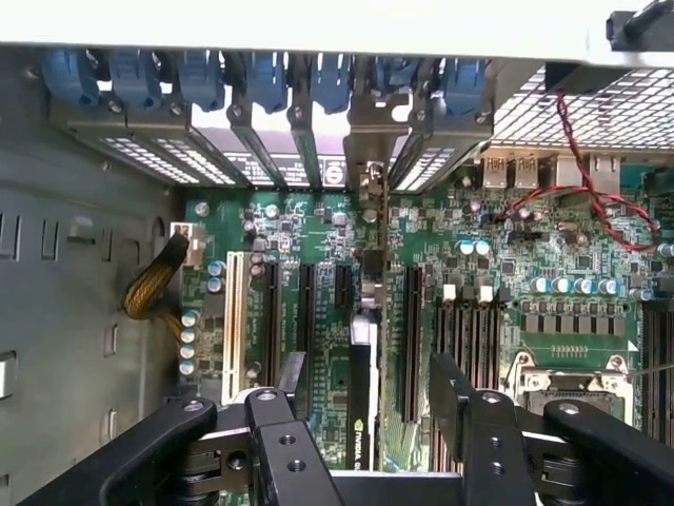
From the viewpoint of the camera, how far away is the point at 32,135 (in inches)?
5.21

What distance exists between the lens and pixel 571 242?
0.803 feet

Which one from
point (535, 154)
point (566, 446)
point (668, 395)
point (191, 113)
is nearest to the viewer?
point (566, 446)

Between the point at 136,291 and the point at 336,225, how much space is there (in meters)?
0.115

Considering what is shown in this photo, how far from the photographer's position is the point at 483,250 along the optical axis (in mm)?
236

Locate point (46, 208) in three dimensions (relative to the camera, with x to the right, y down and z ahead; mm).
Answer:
(-100, -17, 141)

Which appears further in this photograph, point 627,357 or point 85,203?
point 627,357

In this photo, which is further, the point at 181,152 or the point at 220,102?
the point at 181,152

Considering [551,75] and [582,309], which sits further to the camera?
[582,309]

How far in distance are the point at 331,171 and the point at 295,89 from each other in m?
0.067

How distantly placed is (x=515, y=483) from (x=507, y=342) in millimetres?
188

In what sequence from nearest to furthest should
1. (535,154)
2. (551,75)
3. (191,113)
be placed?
(551,75), (191,113), (535,154)

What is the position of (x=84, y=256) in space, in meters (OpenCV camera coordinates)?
(-0.100, 0.000, 0.163)

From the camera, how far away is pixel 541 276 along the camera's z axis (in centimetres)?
24.4

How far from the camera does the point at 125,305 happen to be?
181 mm

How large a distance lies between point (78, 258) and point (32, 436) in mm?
64

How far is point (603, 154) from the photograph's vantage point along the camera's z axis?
21.6 centimetres

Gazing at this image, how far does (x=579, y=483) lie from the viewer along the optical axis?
0.090 metres

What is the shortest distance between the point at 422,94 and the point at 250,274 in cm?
14.7

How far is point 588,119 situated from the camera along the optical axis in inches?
6.81

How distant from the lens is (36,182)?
136 mm

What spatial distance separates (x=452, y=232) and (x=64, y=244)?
194mm

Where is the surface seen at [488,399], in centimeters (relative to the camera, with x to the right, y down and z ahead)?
(3.9, 3.6, 10.6)
